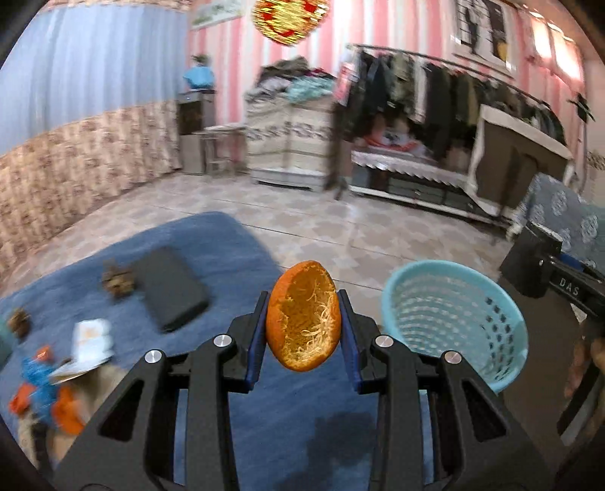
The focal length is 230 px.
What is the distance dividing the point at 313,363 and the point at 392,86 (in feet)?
6.308

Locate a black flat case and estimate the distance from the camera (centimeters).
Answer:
(170, 287), 26.8 centimeters

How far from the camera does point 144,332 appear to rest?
218 mm

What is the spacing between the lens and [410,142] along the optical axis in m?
1.935

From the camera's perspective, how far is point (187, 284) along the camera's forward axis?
27.6 cm

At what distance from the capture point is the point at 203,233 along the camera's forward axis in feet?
1.279

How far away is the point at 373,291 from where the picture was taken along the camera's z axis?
1019mm

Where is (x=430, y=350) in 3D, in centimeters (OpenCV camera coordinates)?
(26.7, 22.9, 39.6)

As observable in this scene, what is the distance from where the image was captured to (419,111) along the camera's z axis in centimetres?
137.7

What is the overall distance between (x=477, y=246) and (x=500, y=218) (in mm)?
434

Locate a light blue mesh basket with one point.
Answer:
(454, 325)

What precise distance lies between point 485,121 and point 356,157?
3.709ft

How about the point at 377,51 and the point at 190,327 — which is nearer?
the point at 190,327

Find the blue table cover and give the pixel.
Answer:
(212, 242)

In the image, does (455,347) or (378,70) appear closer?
(455,347)

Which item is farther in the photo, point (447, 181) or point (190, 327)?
point (447, 181)

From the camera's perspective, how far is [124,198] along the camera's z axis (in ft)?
6.399

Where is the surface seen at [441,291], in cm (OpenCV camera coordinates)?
(25.7, 9.5, 37.2)

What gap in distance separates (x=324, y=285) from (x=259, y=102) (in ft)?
6.864

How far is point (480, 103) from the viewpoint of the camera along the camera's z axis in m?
1.146
